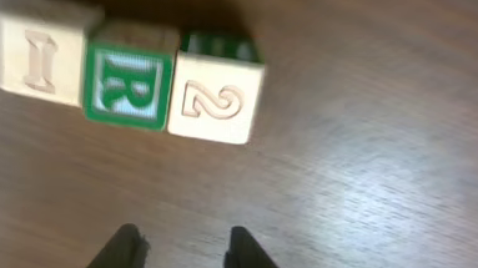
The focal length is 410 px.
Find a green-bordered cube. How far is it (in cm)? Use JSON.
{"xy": [132, 47], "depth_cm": 13.5}
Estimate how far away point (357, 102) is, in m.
0.168
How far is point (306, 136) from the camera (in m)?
0.176
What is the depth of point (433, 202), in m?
0.184
